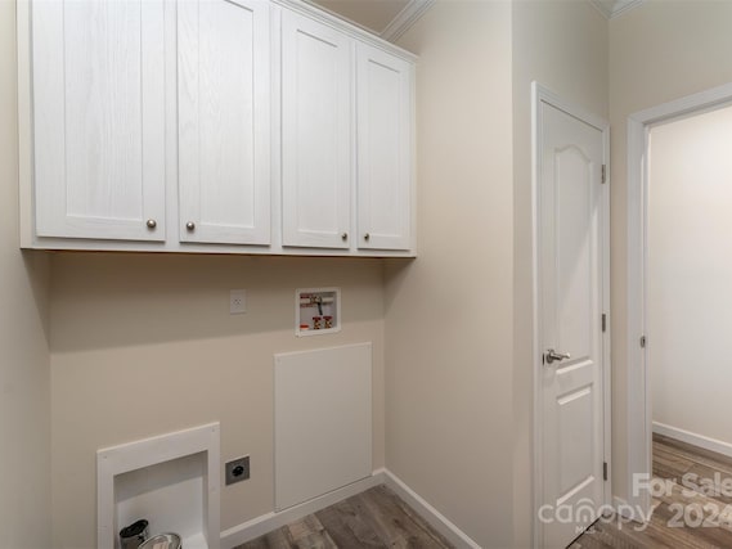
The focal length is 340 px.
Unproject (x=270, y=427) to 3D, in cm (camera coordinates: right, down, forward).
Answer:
(-49, 77, 169)

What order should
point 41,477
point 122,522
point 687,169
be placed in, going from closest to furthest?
point 41,477
point 122,522
point 687,169

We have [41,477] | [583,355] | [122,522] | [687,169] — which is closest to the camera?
[41,477]

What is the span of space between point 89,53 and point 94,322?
3.08ft

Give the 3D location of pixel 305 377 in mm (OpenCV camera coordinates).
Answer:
(-325, 546, 1785)

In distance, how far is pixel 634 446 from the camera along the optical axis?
70.8 inches

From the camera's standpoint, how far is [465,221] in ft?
5.16

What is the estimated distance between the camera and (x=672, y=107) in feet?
5.43

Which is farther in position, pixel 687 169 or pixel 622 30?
pixel 687 169

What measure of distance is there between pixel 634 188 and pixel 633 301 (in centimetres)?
58

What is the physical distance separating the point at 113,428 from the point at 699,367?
3.75m

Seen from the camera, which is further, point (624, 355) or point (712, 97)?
point (624, 355)

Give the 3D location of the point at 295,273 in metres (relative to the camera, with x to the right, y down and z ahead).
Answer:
(-0.38, -0.01, 1.77)

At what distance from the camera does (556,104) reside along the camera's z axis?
155 cm

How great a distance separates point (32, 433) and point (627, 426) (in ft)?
8.43

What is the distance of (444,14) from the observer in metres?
1.65

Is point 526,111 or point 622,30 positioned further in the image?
point 622,30

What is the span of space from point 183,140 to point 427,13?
1402 millimetres

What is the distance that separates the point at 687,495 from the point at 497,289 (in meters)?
1.92

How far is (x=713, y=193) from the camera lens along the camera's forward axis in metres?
2.54

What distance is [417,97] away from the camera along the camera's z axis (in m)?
1.81

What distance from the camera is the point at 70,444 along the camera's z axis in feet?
4.10

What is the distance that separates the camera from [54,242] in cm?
99
